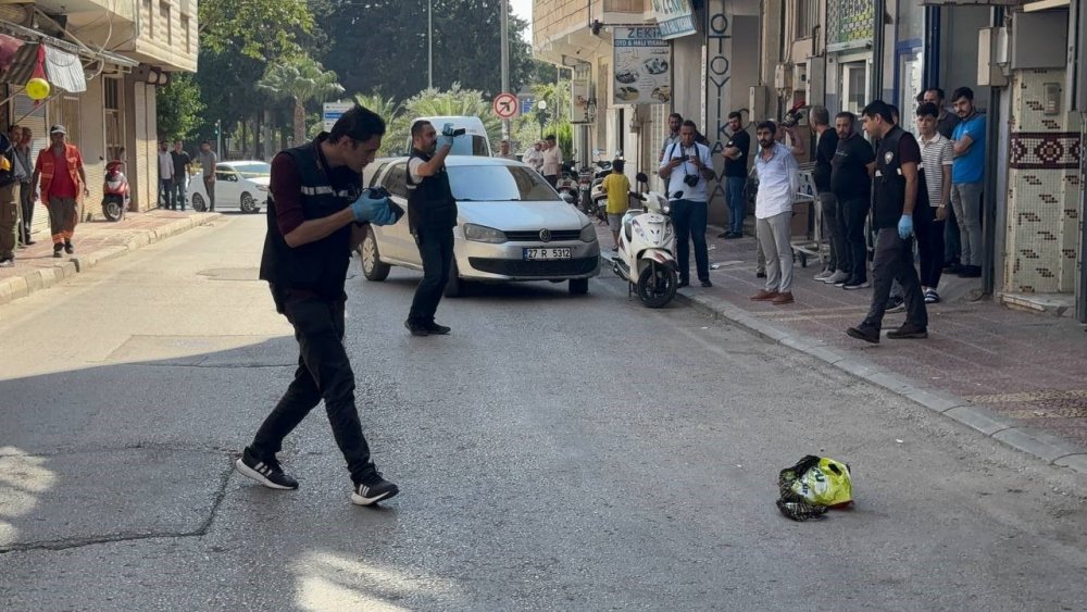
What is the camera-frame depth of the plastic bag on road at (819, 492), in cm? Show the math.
Opposite edges: (778, 487), (852, 487)
Physical size across the view ~ 33.0 cm
Size in pixels = 852 - 778 = 74 px
Focal length ~ 1480 px
Distance = focal length * physical size / size in pixels = 1480 * 33.0 / 74 = 660.0 cm
